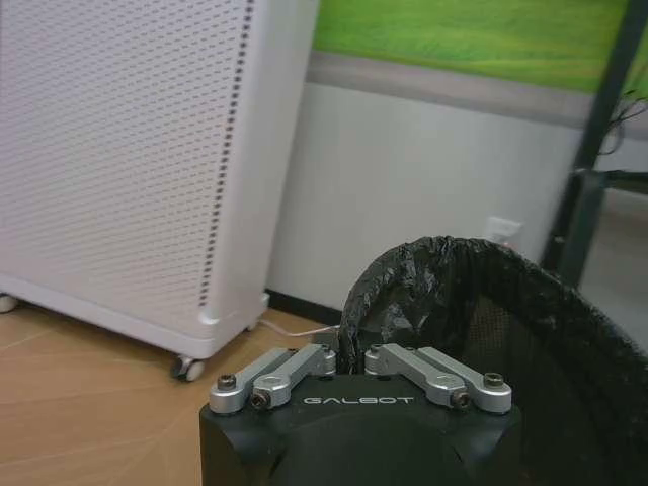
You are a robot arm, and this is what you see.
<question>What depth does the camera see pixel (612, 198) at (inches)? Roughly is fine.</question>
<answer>39 in</answer>
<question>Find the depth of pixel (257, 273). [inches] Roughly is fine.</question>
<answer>38 in</answer>
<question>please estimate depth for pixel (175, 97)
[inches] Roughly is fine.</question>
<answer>28 in</answer>
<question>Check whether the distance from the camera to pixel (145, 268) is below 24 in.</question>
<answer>No</answer>
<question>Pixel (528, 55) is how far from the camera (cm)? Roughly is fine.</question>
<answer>99 cm</answer>
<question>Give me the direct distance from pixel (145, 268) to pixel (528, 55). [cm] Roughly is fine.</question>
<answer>103 cm</answer>
